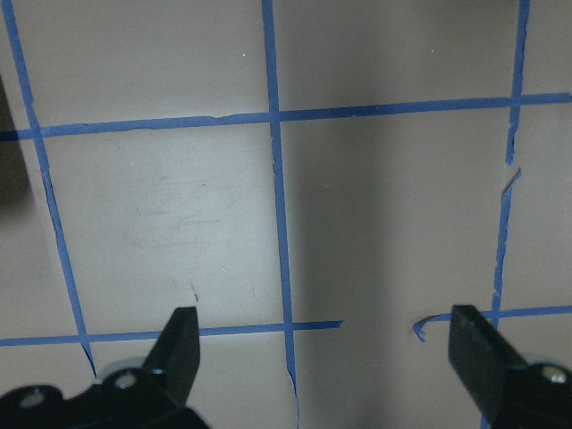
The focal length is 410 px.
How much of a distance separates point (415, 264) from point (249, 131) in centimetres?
22.4

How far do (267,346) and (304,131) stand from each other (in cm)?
24.1

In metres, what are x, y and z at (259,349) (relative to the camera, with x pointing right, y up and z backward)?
(-0.033, -0.151, -0.470)

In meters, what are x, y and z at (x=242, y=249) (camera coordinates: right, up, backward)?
(-0.049, -0.036, -0.441)

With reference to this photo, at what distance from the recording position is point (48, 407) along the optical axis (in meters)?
0.089

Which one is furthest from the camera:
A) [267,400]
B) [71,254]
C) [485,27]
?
[267,400]

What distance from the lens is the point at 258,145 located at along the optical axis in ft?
1.361

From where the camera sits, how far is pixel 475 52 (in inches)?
15.62

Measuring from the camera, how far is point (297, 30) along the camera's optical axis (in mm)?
389

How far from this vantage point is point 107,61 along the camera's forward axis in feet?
1.290

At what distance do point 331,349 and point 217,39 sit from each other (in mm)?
347

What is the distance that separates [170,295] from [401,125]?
0.991 feet

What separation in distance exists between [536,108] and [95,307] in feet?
1.658

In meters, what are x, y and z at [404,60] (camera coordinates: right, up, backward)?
(0.111, 0.149, -0.397)

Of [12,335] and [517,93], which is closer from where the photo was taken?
[517,93]

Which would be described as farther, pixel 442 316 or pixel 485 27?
pixel 442 316

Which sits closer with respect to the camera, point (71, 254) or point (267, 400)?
point (71, 254)

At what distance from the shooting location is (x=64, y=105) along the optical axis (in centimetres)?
40.3

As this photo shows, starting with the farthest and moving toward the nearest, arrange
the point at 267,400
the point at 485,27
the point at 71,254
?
the point at 267,400, the point at 71,254, the point at 485,27

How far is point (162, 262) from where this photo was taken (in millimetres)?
443

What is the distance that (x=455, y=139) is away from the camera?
1.364ft

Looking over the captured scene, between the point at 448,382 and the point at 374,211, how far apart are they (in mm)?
226

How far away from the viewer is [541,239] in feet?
1.452
